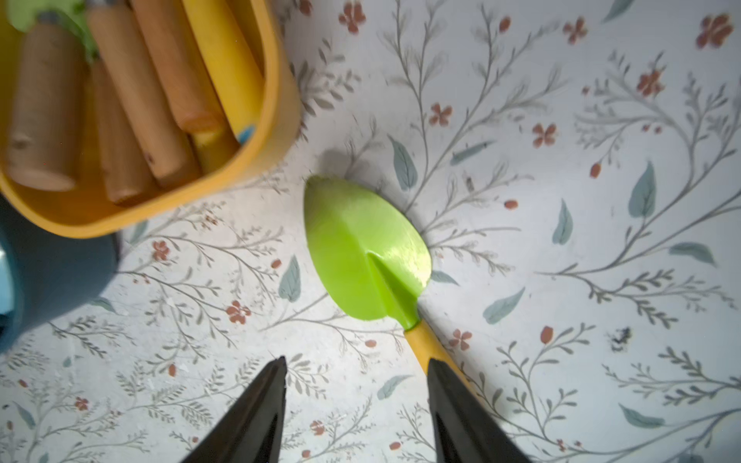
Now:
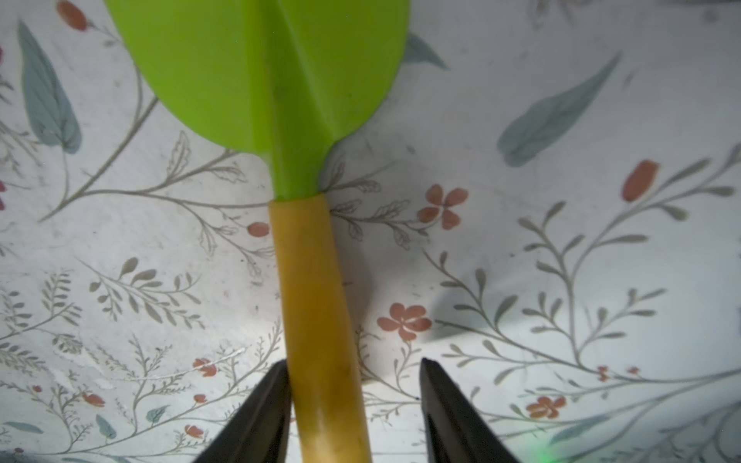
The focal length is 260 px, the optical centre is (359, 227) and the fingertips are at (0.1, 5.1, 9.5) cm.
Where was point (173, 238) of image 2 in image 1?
[325, 344]
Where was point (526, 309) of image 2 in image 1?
[508, 397]
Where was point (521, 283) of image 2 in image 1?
[503, 381]
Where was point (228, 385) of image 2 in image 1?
[328, 443]
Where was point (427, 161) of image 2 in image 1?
[452, 319]
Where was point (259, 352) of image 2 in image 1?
[355, 418]
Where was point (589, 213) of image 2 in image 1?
[528, 347]
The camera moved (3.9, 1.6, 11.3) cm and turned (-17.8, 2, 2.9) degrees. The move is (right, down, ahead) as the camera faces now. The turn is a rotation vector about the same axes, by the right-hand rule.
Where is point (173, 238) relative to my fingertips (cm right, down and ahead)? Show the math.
In image 1: (325, 344)
Lens distortion: small
Corrected for the turn = (325, 344) rotated by (17.8, -2, -2.9) degrees = (322, 258)
Disparity in x = 322 − 173 = 149 px
Pixels from centre = 322 − 359 = -37 px
Depth = (focal length × move right − pixels from centre × move ahead) / disparity = (260 × 3.9 − (-37) × 11.3) / 149 = (1014 − (-418.1)) / 149 = 1432.1 / 149 = 9.6 cm
Right of the camera = (x − centre x) × depth / focal length = (173 − 359) × 9.6 / 260 = -6.9 cm
Down from the camera = (y − centre y) × depth / focal length = (238 − 227) × 9.6 / 260 = 0.4 cm
Offset = (right, down, depth) − fingertips = (-6.9, 0.4, 9.6) − (0.1, 5.1, 9.5) = (-7.0, -4.7, 0.1) cm
If I closed now, would that point be between the fingertips? no
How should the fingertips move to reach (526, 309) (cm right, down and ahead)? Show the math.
In image 1: (508, 397)
Lens distortion: small
Corrected for the turn = (508, 397) rotated by (17.8, -2, -2.9) degrees = (484, 291)
Disparity in x = 484 − 526 = -42 px
Pixels from centre = 484 − 359 = 125 px
Depth = (focal length × move right − pixels from centre × move ahead) / disparity = (260 × 3.9 − 125 × 11.3) / (-42) = (1014 − 1412.5) / (-42) = -398.5 / (-42) = 9.5 cm
Right of the camera ≈ 6.1 cm
Down from the camera ≈ 2.8 cm
Offset = (right, down, depth) − fingertips = (6.1, 2.8, 9.5) − (0.1, 5.1, 9.5) = (6.0, -2.3, 0.0) cm
If I closed now, would that point be between the fingertips? no
